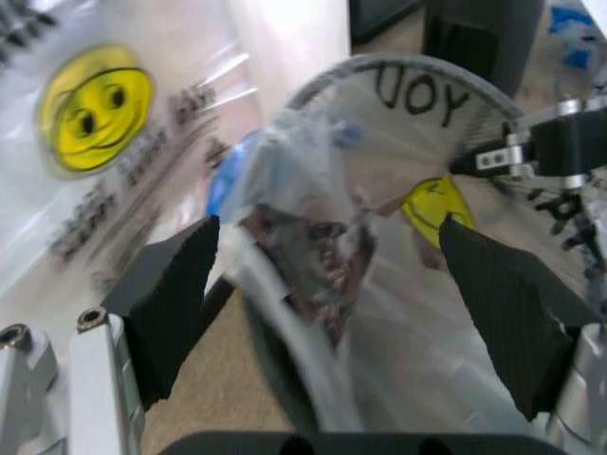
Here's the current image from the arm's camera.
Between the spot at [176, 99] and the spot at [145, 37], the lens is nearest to the spot at [145, 37].
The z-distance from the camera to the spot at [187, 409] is 0.53 m.
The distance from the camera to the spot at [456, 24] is 0.63 m.
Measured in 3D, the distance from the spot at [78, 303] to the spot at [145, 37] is 0.23 m.
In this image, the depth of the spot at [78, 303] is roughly 0.34 m.
